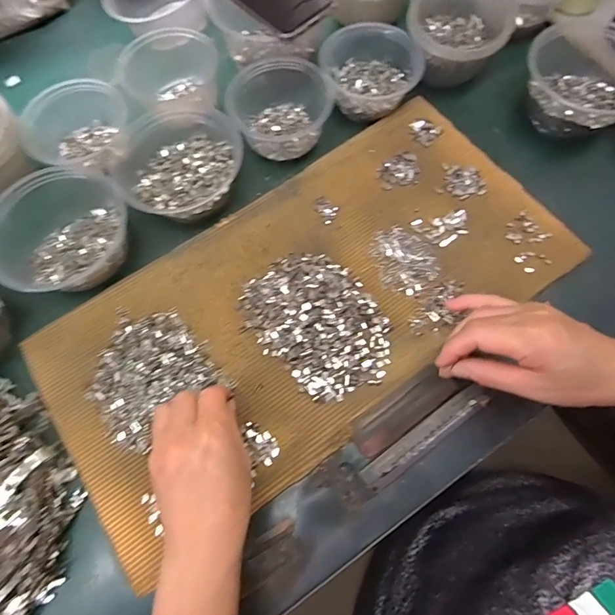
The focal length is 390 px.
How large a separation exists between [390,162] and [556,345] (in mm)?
275

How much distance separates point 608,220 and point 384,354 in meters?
0.339

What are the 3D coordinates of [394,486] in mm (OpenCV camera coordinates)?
(76, 158, 344)

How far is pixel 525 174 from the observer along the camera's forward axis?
19.97 inches

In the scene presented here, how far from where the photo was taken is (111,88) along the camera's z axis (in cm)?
43.7

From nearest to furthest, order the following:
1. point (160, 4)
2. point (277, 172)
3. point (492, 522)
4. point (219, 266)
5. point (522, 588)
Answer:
point (522, 588), point (492, 522), point (219, 266), point (277, 172), point (160, 4)

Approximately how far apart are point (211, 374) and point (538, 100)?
46.3 centimetres

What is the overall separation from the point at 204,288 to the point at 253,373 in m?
0.105

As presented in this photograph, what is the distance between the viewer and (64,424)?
1.181 ft

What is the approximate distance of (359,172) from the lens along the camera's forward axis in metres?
0.447

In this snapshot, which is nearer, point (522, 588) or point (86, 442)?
point (522, 588)

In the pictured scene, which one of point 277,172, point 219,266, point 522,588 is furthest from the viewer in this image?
point 277,172

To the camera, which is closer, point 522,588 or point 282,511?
point 522,588

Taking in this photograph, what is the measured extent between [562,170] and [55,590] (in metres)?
0.679

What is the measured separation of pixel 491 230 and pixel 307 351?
23.5 centimetres

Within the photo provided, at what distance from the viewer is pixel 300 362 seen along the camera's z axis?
14.54 inches

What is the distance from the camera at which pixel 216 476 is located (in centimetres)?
26.9

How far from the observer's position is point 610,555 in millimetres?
227

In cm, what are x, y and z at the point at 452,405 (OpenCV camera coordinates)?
(12.5, 8.5, 33.8)

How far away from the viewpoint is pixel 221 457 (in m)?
0.277

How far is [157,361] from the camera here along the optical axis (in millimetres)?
366

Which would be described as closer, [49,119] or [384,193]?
[384,193]

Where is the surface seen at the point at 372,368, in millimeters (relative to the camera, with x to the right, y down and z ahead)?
(61, 57, 369)
